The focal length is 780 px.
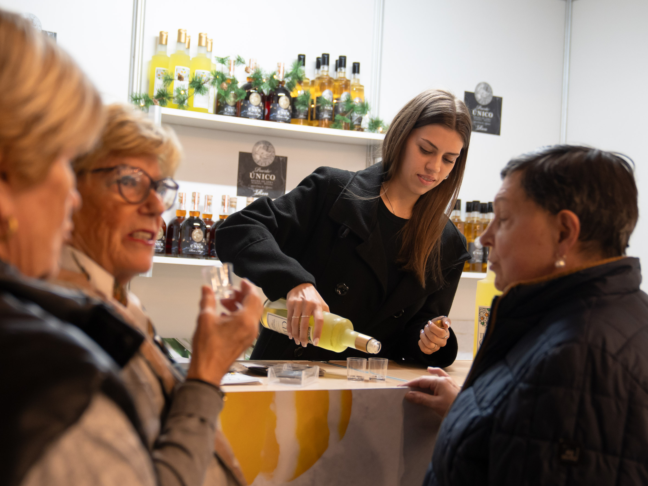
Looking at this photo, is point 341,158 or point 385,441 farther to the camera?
point 341,158

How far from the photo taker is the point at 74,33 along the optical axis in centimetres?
321

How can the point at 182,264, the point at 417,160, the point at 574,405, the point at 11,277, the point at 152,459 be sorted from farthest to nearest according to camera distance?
the point at 182,264
the point at 417,160
the point at 574,405
the point at 152,459
the point at 11,277

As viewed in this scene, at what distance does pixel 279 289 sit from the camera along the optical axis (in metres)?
1.86

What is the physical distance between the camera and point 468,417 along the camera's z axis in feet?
3.93

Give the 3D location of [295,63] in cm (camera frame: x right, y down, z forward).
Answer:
(-12, -77, 333)

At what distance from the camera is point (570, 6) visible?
14.1ft

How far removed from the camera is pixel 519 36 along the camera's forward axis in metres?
4.21

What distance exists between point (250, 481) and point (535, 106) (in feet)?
11.0

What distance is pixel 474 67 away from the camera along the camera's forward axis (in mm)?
4095

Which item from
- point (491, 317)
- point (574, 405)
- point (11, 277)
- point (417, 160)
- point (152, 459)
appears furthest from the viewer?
point (417, 160)

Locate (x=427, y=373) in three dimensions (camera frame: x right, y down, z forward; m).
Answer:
(0.23, 0.30, 1.78)

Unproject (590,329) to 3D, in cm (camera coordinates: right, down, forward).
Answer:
(37, 12, 111)

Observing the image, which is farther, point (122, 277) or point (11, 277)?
point (122, 277)

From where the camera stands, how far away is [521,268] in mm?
1280

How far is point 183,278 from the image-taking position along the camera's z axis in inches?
135

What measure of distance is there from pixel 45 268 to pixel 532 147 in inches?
151

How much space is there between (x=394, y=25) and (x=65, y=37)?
159 centimetres

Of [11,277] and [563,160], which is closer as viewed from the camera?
[11,277]

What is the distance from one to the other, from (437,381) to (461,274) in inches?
36.2

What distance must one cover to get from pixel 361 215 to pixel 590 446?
3.83ft

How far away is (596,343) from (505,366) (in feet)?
0.54

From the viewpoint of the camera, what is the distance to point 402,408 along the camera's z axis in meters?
1.55
